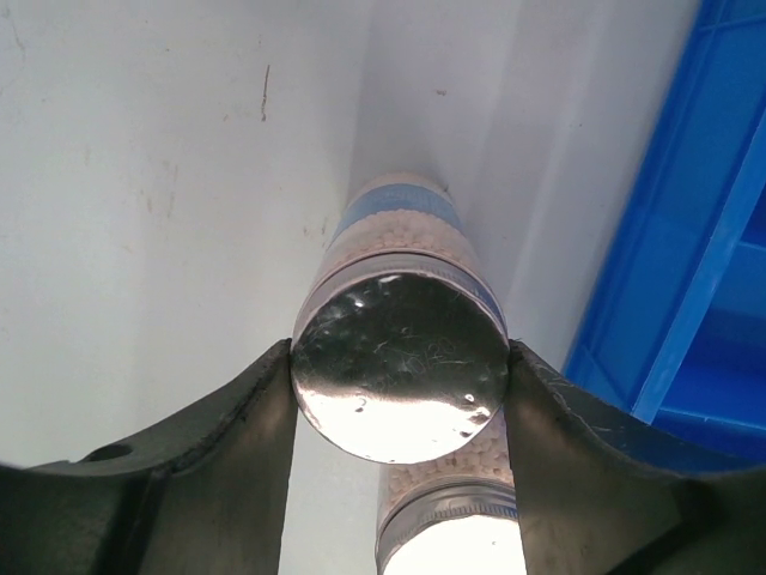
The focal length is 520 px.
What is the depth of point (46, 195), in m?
0.260
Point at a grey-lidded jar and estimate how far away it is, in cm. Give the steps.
Position in the image: (400, 336)
Endpoints: (291, 371), (485, 283)
Apparent span = √((485 − 291)² + (371 − 283)²) = 213 px
Actual span ≈ 5.3 cm
Depth = focal length × actual span ÷ apparent span = 520 × 5.3 ÷ 213 = 12.9 cm
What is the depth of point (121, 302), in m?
0.282
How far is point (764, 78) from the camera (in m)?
0.179
